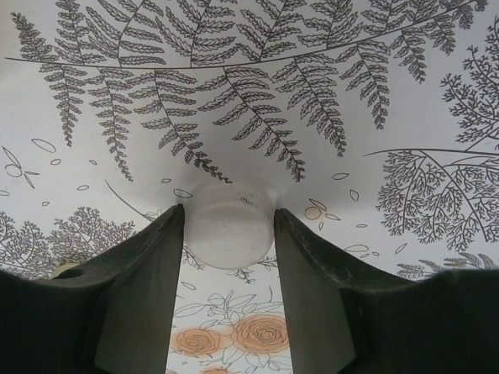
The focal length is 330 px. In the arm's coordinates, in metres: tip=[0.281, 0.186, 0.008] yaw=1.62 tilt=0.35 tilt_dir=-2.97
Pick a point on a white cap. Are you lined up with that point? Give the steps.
White cap: at (228, 218)
Spot straight below the gripper: (227, 213)
Gap right in the picture ≈ 0.001 m
Gap up in the picture ≈ 0.006 m
Picture right, in the arm's axes = (cos(yaw), sin(yaw)) = (cos(1.62), sin(1.62)) = (-0.049, 0.999)
Picture up, in the arm's axes = (-sin(yaw), cos(yaw)) = (-0.999, -0.049)
Move = gap right × picture right + gap up × picture up = 0.001 × (-0.049, 0.999) + 0.006 × (-0.999, -0.049) = (-0.006, 0.001) m
New position = tip + move = (0.281, 0.186) + (-0.006, 0.001) = (0.275, 0.187) m
Distance to move = √((-0.006)² + 0.001²) = 0.006 m
Lined up (within 0.02 m)? 0.006 < 0.02, so yes
